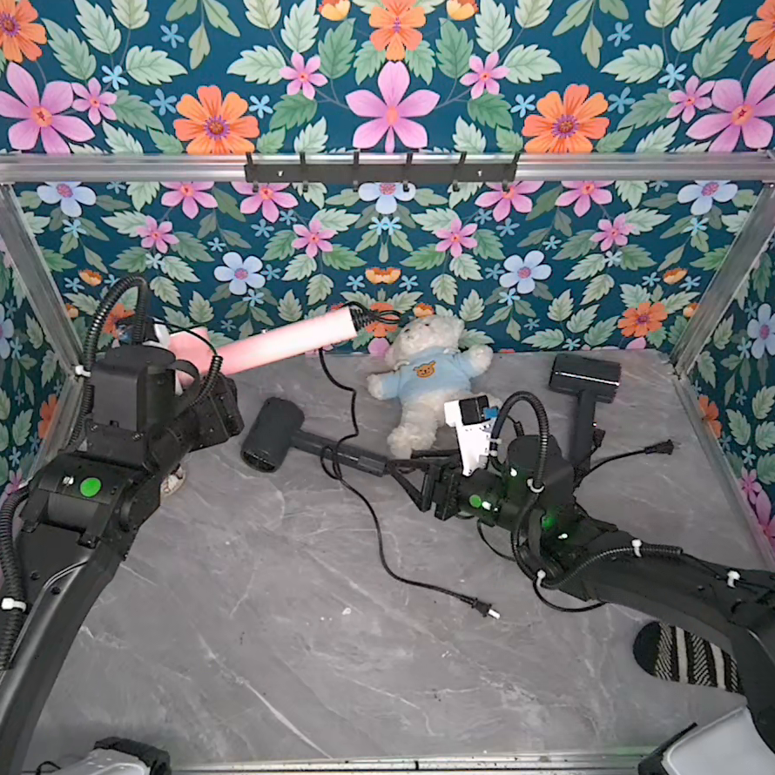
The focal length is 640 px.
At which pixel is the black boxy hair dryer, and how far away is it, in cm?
(593, 379), 112.2 cm
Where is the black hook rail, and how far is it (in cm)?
(355, 171), 94.2 cm
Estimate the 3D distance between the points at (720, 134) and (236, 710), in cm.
105.6
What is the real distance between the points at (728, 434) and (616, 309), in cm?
29.6
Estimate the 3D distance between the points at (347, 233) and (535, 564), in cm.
63.3
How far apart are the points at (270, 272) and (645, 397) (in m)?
0.725
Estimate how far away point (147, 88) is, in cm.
87.1
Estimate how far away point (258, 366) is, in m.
0.684
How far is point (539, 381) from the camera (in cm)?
120.1
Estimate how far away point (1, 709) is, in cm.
40.4
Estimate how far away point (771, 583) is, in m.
0.495
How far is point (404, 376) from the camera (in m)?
1.106
